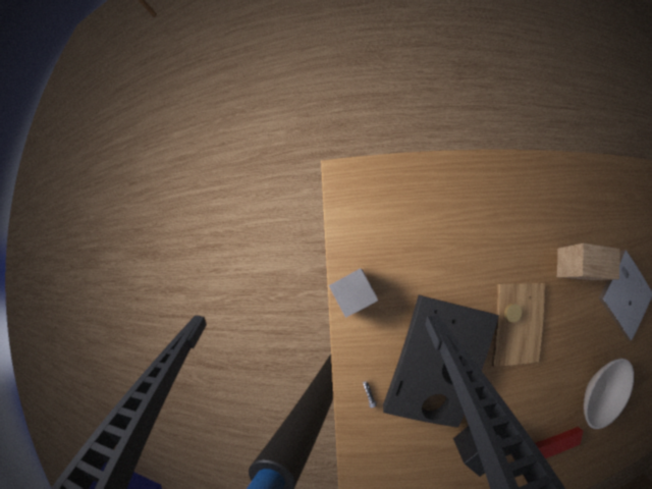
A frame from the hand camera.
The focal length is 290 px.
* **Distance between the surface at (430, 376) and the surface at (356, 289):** 165 millimetres
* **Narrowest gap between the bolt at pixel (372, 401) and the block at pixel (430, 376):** 9 millimetres
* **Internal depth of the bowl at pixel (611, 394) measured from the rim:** 46 millimetres
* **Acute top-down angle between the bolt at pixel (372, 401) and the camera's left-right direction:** 72 deg
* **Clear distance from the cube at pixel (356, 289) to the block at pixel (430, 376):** 57 millimetres
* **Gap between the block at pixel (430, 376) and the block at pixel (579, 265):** 138 millimetres
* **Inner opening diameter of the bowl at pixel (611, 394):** 125 millimetres
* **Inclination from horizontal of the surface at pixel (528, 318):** 0 deg
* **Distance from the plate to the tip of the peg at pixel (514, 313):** 9 millimetres
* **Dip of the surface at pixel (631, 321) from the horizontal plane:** 0 deg
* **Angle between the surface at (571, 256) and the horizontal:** 90 deg
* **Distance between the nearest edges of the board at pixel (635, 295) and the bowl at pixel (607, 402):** 56 millimetres
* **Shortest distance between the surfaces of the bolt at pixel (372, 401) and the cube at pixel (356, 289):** 108 millimetres
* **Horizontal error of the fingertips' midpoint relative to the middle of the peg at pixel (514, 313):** 242 millimetres
